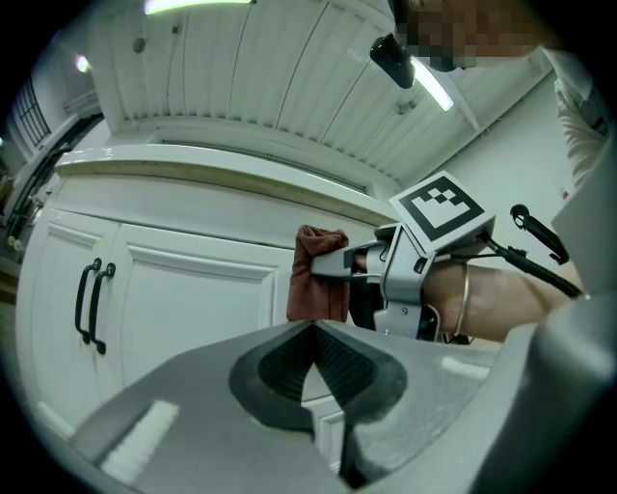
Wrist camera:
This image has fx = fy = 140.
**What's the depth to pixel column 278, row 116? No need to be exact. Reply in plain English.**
The estimated depth of pixel column 278, row 116 from the camera is 63 in.

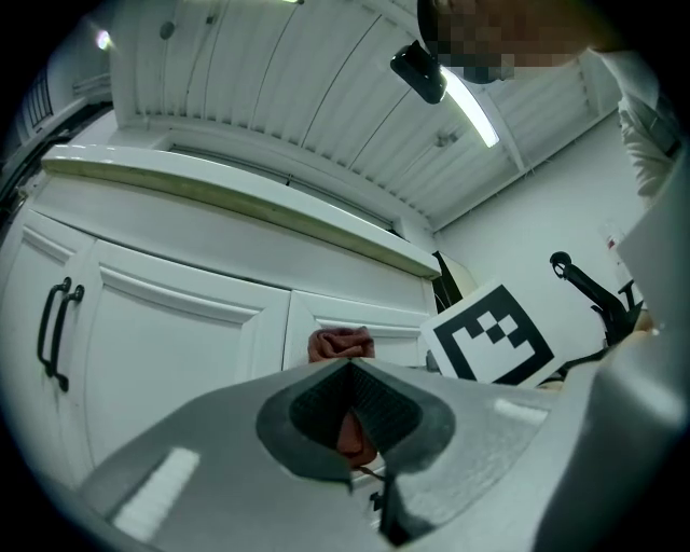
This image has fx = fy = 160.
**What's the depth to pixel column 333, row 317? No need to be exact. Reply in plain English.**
The estimated depth of pixel column 333, row 317 from the camera is 8 in.

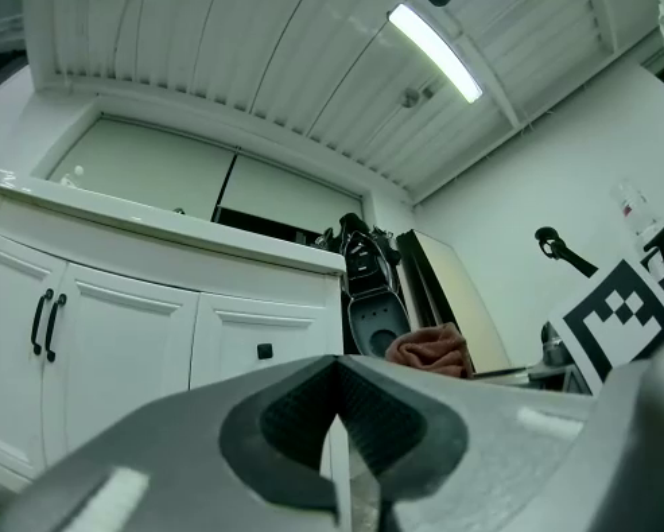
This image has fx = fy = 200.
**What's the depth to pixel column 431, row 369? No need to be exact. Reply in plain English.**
The estimated depth of pixel column 431, row 369 from the camera is 6 in.

